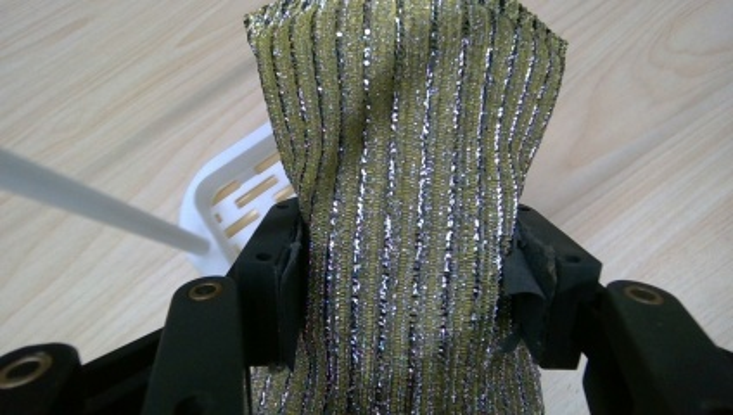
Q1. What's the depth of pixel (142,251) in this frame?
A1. 185 mm.

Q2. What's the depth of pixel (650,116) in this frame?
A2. 182 mm.

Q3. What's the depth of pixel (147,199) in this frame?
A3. 192 mm.

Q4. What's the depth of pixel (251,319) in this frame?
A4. 71 mm.

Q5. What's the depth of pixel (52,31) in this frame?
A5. 226 mm.

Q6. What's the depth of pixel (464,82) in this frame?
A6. 74 mm.

